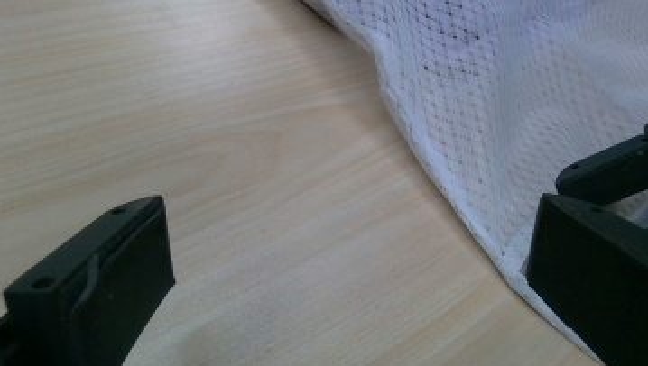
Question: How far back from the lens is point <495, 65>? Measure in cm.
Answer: 23.5

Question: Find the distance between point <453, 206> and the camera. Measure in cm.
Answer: 18.8

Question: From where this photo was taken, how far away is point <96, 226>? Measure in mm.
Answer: 76

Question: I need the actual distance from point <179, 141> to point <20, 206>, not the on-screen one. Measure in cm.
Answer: 6.7

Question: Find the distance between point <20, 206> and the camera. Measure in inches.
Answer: 5.9

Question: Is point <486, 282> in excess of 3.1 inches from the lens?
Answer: yes

